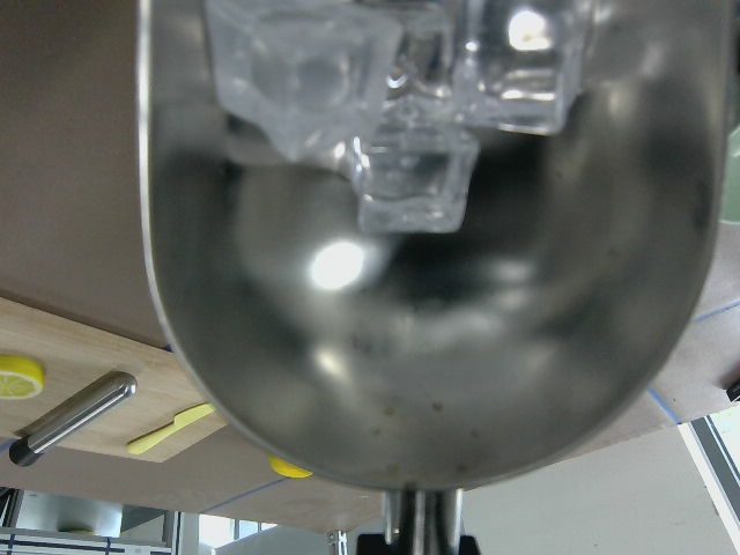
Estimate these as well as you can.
the point at (708, 367) vs the point at (430, 316), which is further away
1) the point at (430, 316)
2) the point at (708, 367)

2) the point at (708, 367)

200mm: is the point at (689, 89) farther than that from the camera?
1) Yes
2) No

2) No

What's the depth of the point at (45, 301) in this frame?
1) 808mm
2) 249mm
3) 1454mm
4) 449mm

4) 449mm

